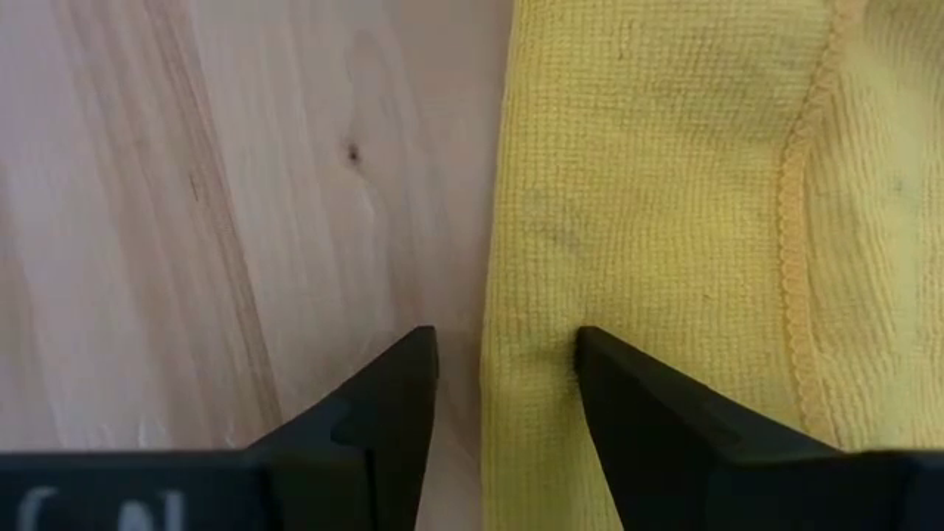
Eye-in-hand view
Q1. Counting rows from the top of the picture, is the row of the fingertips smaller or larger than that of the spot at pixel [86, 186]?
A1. The row number is larger for the fingertips.

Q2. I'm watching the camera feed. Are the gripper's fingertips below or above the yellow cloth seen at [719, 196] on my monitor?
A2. In the camera image, the gripper's fingertips are below the yellow cloth seen at [719, 196].

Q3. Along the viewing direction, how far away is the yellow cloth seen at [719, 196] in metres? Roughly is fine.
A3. I'd say 0.11 m.

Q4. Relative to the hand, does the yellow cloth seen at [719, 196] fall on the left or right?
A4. Going by the photo, right.

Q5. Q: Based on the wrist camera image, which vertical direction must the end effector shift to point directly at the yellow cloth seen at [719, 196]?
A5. Go up.

